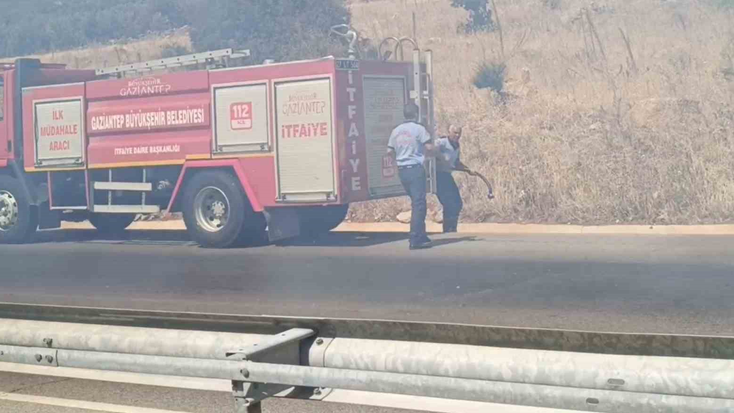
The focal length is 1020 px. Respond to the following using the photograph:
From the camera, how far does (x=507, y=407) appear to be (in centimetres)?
468

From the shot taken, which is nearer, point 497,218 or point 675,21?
point 497,218

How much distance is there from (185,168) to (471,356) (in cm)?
1067

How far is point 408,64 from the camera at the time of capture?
14.3m

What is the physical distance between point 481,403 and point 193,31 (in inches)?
1031

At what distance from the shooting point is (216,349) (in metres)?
4.18

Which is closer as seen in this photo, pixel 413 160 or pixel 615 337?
pixel 615 337

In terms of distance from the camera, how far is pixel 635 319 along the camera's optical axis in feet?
25.2

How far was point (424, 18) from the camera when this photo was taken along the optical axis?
1448 inches

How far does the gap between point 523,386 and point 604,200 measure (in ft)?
38.5

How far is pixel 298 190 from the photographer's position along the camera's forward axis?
13.1m

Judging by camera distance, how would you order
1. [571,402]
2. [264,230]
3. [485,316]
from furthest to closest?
[264,230] → [485,316] → [571,402]

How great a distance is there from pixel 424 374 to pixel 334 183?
9.32 m

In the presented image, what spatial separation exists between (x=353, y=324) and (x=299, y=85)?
9.24 meters

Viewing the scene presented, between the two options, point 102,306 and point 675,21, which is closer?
point 102,306

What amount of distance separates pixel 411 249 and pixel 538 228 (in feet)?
9.10

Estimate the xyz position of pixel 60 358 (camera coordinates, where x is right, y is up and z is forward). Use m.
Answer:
(-1.30, -0.65, 4.34)

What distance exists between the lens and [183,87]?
13876 millimetres

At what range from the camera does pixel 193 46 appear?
1155 inches

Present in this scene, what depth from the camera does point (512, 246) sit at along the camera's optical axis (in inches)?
478

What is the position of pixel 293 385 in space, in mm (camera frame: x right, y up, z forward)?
(-269, -656, 3755)

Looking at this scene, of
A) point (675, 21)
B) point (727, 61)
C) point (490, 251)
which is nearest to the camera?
point (490, 251)

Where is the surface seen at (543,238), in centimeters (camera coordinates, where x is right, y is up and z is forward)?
(224, -40, 1297)
